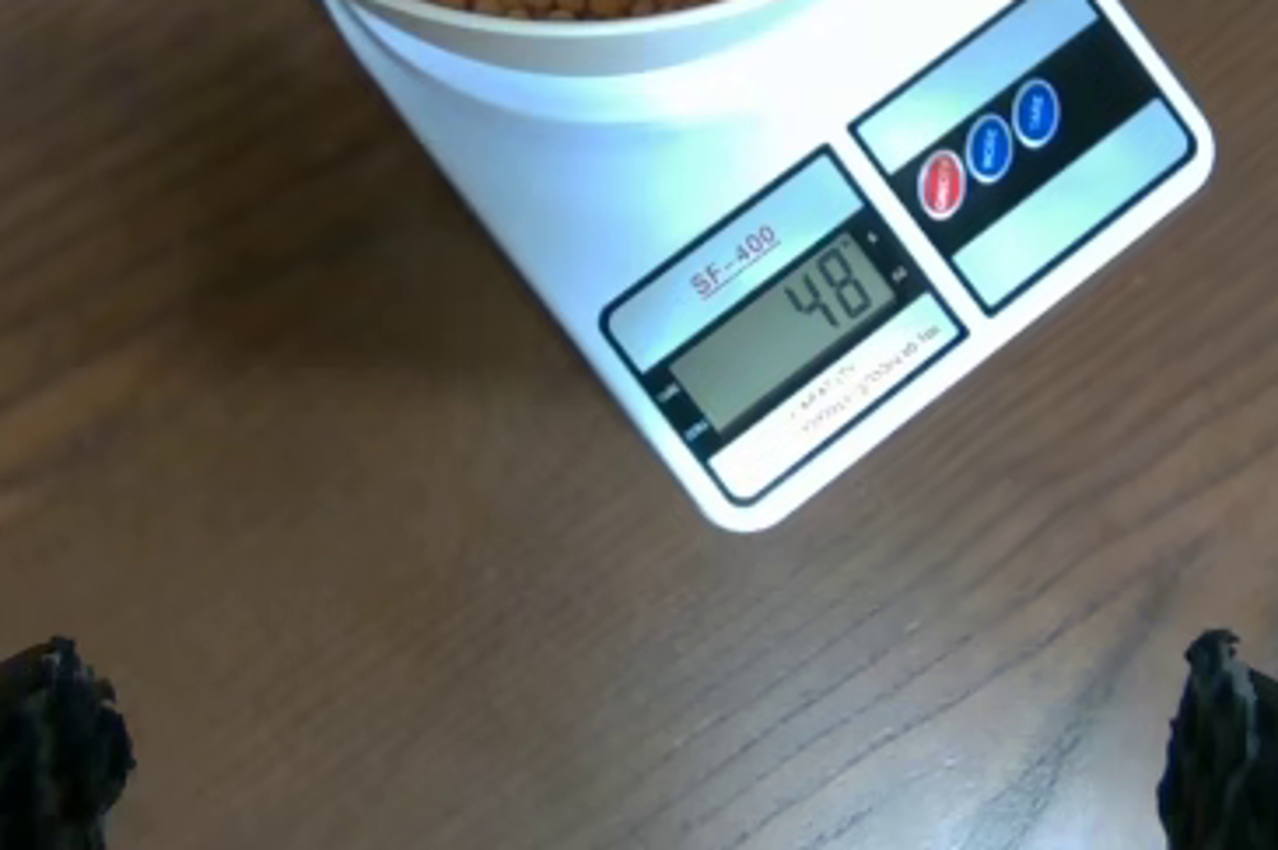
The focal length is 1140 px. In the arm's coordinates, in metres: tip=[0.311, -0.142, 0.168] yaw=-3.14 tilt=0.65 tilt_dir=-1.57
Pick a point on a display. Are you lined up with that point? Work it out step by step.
Display: pixel (828, 295)
Spot straight below the gripper: (643, 613)
Offset right in the image ≈ 0.041 m
Offset up in the image ≈ 0.072 m
Image right, in the arm's axes = (cos(yaw), sin(yaw)) = (cos(-3.14), sin(-3.14)) = (-1.000, -0.002)
Image up, in the arm's axes = (-sin(yaw), cos(yaw)) = (0.002, -1.000)
Move = offset right × image right + offset up × image up = 0.041 × (-1.000, -0.002) + 0.072 × (0.002, -1.000) = (-0.041, -0.072) m
Goal = tip + move = (0.311, -0.142) + (-0.041, -0.072) = (0.270, -0.214) m
Length of the move = √((-0.041)² + (-0.072)²) = 0.083 m
Lined up (within 0.02 m)? 0.083 ≥ 0.02, so no
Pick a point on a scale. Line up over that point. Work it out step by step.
Scale: pixel (828, 201)
Spot straight below the gripper: (643, 613)
Offset right in the image ≈ 0.041 m
Offset up in the image ≈ 0.093 m
Image right, in the arm's axes = (cos(yaw), sin(yaw)) = (cos(-3.14), sin(-3.14)) = (-1.000, -0.002)
Image up, in the arm's axes = (-sin(yaw), cos(yaw)) = (0.002, -1.000)
Move = offset right × image right + offset up × image up = 0.041 × (-1.000, -0.002) + 0.093 × (0.002, -1.000) = (-0.041, -0.093) m
Goal = tip + move = (0.311, -0.142) + (-0.041, -0.093) = (0.270, -0.235) m
Length of the move = √((-0.041)² + (-0.093)²) = 0.102 m
Lined up before moving (within 0.02 m)? 0.102 ≥ 0.02, so no
